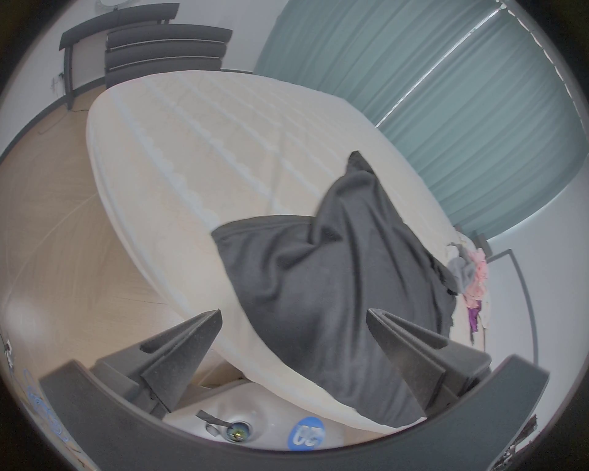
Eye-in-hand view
Weighing point <345, 171> against point <387, 170> for camera distance, the nearer is point <345, 171>.
As the crow flies, point <310, 261> to point <413, 112> is 167.4 centimetres.
Along the camera's viewing axis, point <310, 261> is 17.1 centimetres out.
The distance from the camera to point <387, 182> is 43.6 centimetres.
Of the pair point <261, 156> and point <312, 337>, the one farther out is point <261, 156>.
Along the camera's viewing axis, point <413, 112> is 94.7 centimetres out.
